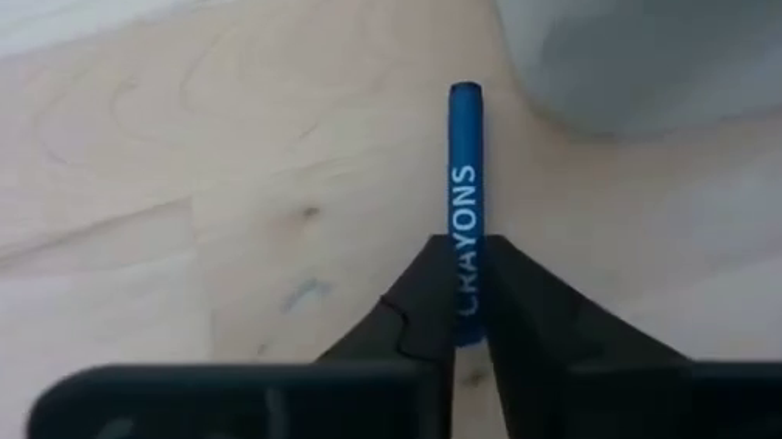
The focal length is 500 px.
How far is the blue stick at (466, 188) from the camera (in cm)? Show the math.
True size ≈ 5.1 cm
Opposite edges: (466, 82), (466, 345)
Size in pixels = 345 - 82 = 263 px
Distance from the camera = focal length × true size / size in pixels = 500 × 5.1 / 263 = 9.7 cm
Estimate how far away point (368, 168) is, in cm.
10.5
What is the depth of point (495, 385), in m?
0.10
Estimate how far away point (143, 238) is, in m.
0.10
